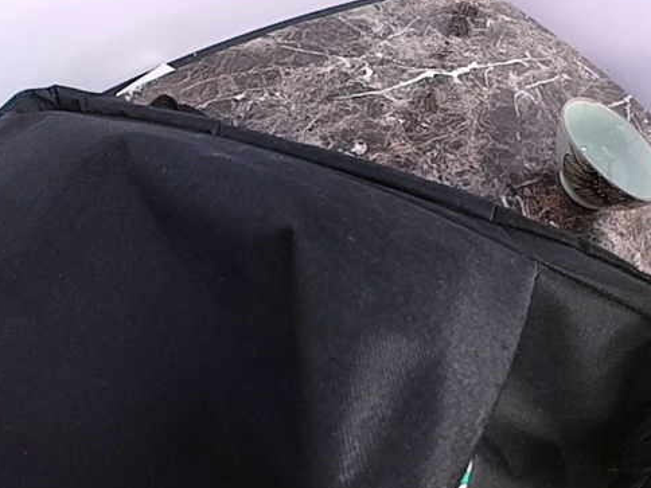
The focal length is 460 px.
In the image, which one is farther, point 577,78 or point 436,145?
point 577,78

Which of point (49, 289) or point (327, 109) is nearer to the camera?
point (49, 289)

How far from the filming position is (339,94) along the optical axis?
1.307 feet

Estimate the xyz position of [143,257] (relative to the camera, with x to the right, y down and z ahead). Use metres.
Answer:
(-0.071, 0.005, 0.172)

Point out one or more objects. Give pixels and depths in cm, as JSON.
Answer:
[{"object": "raised black cloth", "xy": [206, 354], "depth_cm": 15.5}]

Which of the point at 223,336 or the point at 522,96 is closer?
the point at 223,336

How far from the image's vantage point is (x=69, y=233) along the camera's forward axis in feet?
0.59

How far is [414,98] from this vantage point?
1.364ft

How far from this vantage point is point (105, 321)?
0.16m

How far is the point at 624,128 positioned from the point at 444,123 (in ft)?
0.59

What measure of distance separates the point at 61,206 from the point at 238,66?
0.26 meters

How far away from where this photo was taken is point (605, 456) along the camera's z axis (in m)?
0.18

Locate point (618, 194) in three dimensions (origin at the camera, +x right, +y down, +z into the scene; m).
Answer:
(0.234, -0.043, 0.318)

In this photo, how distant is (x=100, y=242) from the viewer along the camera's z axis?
17.6 cm

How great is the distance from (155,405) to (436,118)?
0.35m

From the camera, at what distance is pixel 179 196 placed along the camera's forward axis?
173 mm

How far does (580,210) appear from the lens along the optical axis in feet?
1.25

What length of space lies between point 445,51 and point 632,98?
30.7 cm
